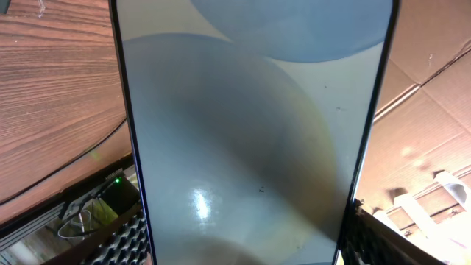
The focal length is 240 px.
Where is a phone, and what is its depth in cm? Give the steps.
Location: (252, 73)
Edge pixels: (130, 132), (369, 132)
Span in the image = 369 - 130 = 239 px
Physical span ~ 7.5 cm
Distance = focal length * physical span / span in the image = 240 * 7.5 / 239 = 7.5 cm
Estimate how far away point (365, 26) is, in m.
0.06
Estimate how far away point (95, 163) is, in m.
0.44
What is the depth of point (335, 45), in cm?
6.4
